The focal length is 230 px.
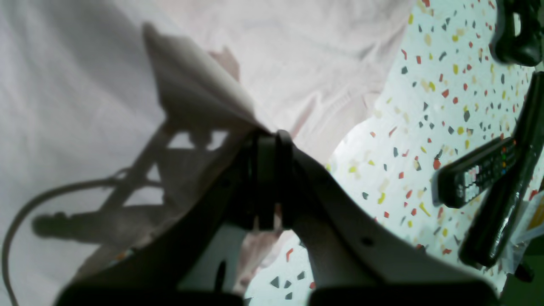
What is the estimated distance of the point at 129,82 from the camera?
0.12 metres

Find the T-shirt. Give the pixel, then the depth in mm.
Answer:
(298, 51), 175 mm

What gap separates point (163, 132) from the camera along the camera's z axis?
0.420ft

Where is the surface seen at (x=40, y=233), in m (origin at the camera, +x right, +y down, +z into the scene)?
(-0.115, 0.040, 0.113)

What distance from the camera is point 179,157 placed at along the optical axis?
132mm

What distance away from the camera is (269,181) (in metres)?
0.09

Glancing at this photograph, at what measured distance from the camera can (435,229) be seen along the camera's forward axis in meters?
0.29

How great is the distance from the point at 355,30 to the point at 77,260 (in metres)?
0.25

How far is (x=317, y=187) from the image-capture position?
7.8cm

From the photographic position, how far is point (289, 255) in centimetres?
19.1

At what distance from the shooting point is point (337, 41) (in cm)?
19.1

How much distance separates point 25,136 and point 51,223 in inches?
1.68

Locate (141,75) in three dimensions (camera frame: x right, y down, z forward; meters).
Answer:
(-0.067, -0.040, 0.118)

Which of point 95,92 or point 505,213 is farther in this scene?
point 505,213

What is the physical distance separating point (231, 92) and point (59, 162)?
90 millimetres

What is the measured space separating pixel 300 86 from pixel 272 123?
0.04m

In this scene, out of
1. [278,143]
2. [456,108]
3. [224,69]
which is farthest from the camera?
[456,108]

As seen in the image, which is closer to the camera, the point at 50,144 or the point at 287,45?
the point at 50,144
